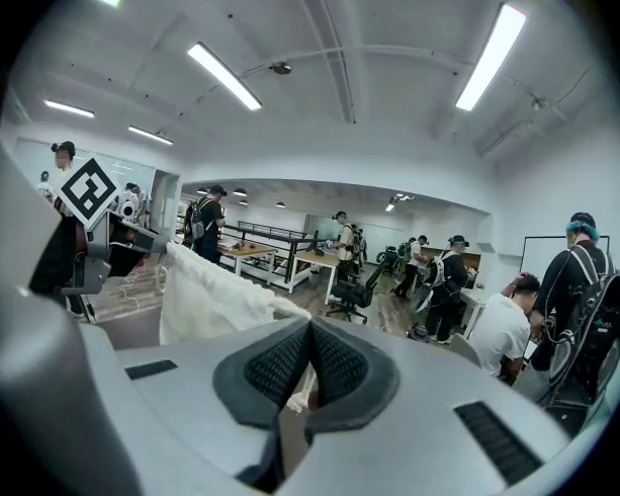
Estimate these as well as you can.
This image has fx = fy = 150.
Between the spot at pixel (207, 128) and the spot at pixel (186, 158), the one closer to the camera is the spot at pixel (207, 128).
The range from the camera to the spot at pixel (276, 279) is 10.1ft.
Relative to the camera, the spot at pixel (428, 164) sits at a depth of 6.4ft.
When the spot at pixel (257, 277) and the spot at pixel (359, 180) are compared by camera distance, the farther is the spot at pixel (257, 277).
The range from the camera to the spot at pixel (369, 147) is 7.4ft.
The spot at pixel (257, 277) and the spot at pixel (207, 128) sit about 13.7ft from each other.
